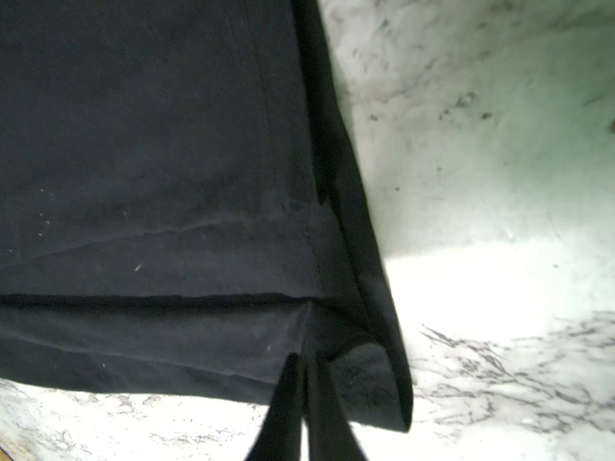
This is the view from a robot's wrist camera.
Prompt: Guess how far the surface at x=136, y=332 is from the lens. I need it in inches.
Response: Approx. 6.1 in.

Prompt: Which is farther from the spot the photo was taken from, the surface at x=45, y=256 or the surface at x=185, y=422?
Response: The surface at x=185, y=422.

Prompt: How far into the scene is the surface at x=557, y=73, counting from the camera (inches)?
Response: Approx. 2.7 in.

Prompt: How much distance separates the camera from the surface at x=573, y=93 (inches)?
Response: Approx. 2.7 in.

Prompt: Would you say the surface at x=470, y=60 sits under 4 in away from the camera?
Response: Yes.

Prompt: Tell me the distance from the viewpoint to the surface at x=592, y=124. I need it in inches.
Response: Approx. 2.7 in.

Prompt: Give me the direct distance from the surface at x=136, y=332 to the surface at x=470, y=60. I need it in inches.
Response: Approx. 7.8 in.

